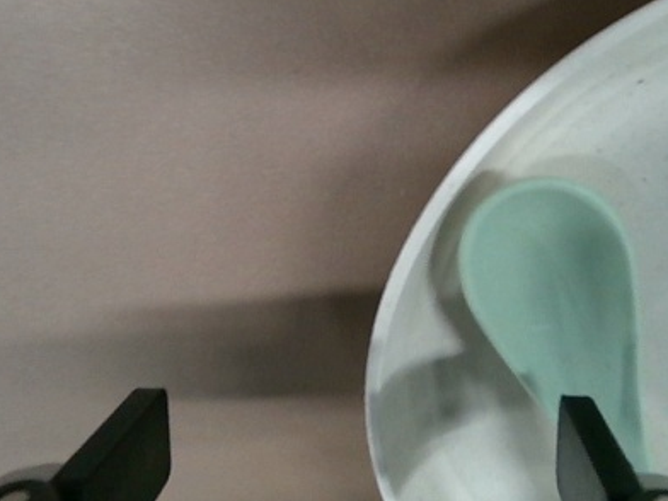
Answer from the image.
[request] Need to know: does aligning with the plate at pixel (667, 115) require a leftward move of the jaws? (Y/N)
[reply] N
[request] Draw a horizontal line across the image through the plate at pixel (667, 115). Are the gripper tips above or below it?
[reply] below
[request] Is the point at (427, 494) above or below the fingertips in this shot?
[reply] below
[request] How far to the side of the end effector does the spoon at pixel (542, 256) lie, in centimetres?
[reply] 4.1 cm to the right
